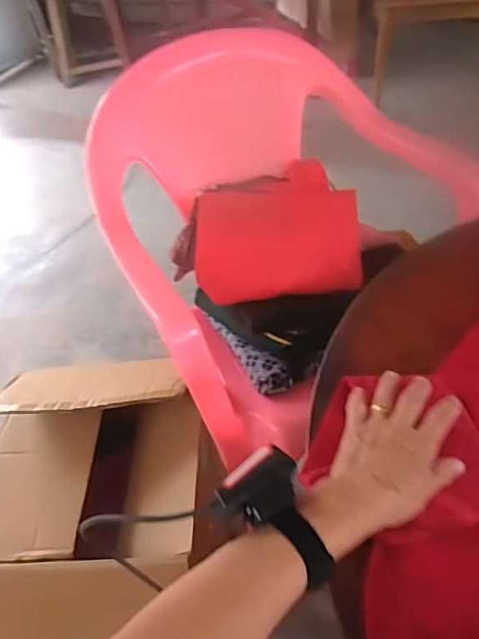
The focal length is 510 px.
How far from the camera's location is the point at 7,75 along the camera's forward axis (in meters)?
2.371

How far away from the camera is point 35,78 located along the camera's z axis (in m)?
2.389

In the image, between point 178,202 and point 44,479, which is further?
point 178,202

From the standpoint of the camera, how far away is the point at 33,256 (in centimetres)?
164.3

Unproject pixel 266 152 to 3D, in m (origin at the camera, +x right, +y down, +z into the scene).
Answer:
(0.046, -0.288, 0.882)

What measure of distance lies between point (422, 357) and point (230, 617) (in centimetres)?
34.7

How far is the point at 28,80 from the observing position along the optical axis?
2386 millimetres

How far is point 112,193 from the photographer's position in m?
0.770

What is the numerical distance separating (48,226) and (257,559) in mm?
1647

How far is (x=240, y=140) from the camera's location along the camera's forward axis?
86.4cm

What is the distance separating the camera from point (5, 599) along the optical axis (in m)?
0.670

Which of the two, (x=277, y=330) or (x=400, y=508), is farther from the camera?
(x=277, y=330)

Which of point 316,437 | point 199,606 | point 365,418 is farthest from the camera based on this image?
point 316,437

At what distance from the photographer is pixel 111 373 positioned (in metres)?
0.803

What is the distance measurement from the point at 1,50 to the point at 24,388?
7.143 feet

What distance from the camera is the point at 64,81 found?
2311mm

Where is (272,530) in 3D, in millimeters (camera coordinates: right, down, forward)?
(24, 151, 366)

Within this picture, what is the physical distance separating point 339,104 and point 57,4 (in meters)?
1.885

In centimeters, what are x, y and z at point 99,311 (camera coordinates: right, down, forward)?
(-38.2, -2.2, 138.7)

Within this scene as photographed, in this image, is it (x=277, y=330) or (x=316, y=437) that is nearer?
(x=316, y=437)

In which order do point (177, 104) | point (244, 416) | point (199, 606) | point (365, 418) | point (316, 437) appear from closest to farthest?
point (199, 606), point (365, 418), point (316, 437), point (244, 416), point (177, 104)

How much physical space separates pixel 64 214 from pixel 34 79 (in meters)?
1.054

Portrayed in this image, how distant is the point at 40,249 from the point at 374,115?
1.222 m
